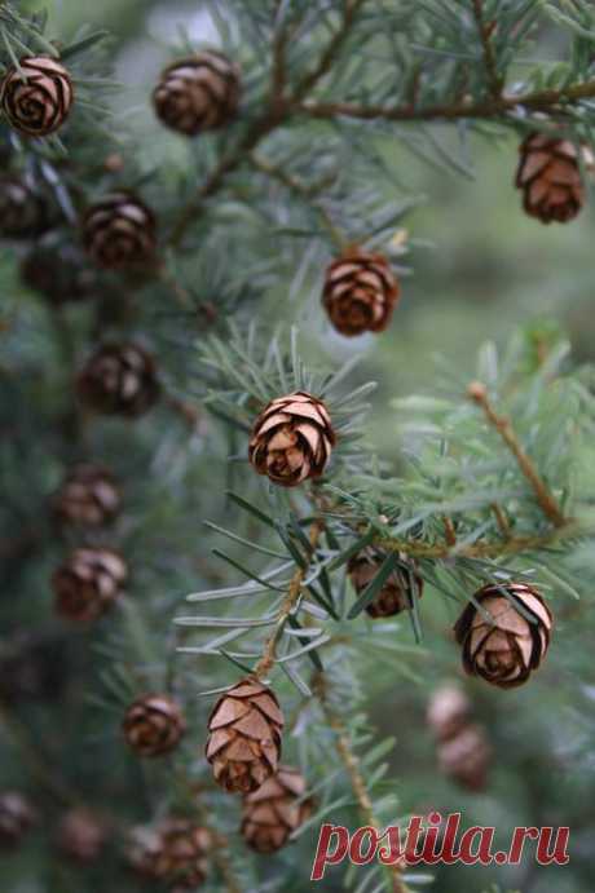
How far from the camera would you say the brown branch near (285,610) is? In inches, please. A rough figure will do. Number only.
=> 11
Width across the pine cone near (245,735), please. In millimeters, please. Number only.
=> 13
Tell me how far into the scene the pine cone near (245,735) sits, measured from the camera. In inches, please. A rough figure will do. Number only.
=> 11
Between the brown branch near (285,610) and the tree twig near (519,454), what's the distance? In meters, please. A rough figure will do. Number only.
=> 0.06
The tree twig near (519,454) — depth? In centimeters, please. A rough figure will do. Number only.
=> 26
